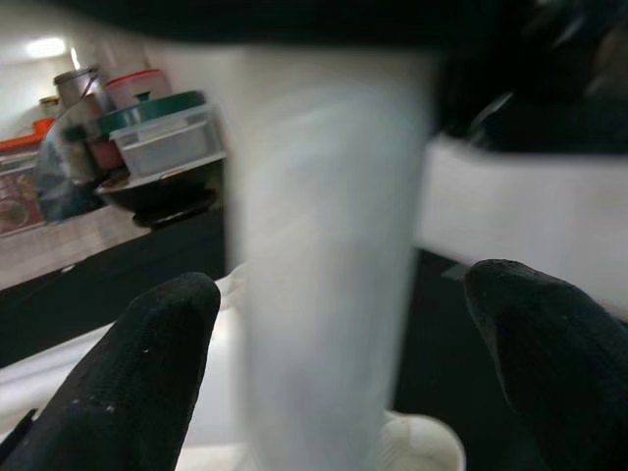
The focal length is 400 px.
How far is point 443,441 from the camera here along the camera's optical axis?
19.0 centimetres

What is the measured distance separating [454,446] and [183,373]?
16.0cm

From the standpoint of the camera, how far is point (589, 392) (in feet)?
0.198

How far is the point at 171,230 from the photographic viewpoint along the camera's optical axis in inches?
30.73

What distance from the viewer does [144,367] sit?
0.214 feet

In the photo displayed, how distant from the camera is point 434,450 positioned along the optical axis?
0.629 feet

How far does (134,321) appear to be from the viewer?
7.1 cm

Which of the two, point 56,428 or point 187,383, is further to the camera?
point 187,383

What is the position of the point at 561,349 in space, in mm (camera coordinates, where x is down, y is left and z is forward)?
(19, -40, 65)

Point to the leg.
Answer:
(324, 275)

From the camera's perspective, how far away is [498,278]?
0.289 feet

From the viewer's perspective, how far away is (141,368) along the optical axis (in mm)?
65

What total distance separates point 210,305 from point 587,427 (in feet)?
0.243

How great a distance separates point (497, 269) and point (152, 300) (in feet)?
0.244

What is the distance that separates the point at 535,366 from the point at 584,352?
0.40 inches

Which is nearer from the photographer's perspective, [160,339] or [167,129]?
[160,339]

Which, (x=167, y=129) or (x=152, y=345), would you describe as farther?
(x=167, y=129)

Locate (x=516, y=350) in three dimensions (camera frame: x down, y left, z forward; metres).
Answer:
(0.022, -0.037, 0.076)
